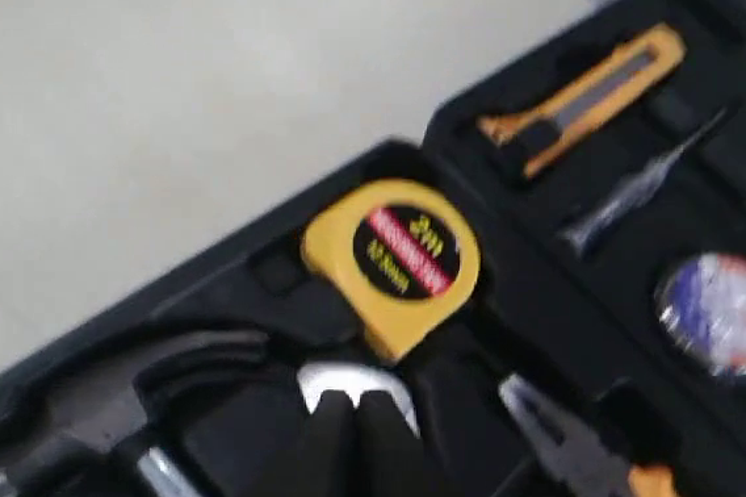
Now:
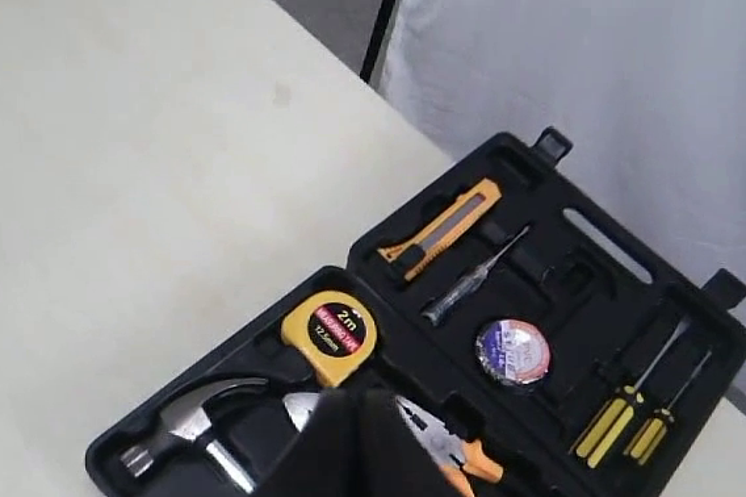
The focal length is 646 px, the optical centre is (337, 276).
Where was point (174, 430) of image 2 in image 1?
[68, 429]
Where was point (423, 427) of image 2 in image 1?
[560, 441]
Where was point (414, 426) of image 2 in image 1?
[542, 438]
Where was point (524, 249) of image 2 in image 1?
[722, 142]
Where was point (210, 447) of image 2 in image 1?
[143, 464]
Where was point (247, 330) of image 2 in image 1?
[239, 241]
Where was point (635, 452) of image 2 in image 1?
out of view
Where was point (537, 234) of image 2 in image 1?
[741, 121]
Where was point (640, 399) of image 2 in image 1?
out of view
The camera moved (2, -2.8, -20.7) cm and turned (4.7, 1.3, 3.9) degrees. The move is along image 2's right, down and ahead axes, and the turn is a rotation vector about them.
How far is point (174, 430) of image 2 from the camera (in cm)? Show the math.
Match in image 1: (68, 429)
Lens distortion: small
With the camera's turn undone = (68, 429) rotated by (-4.7, -1.3, -3.9) degrees = (57, 507)
Disparity in x = 57 − 174 = -117 px
Pixels from centre = 57 − 337 = -280 px
Depth = (focal length × move right − pixels from centre × move ahead) ÷ disparity = (646 × 2 − (-280) × (-20.7)) ÷ (-117) = (1292 − 5796) ÷ (-117) = -4504 ÷ (-117) = 38.5 cm
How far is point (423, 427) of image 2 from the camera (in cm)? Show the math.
Match in image 1: (560, 441)
Lens distortion: small
With the camera's turn undone = (560, 441) rotated by (-4.7, -1.3, -3.9) degrees = (561, 482)
Disparity in x = 561 − 423 = 138 px
Pixels from centre = 561 − 337 = 224 px
Depth = (focal length × move right − pixels from centre × move ahead) ÷ disparity = (646 × 2 − 224 × (-20.7)) ÷ 138 = (1292 − (-4636.8)) ÷ 138 = 5928.8 ÷ 138 = 43.0 cm
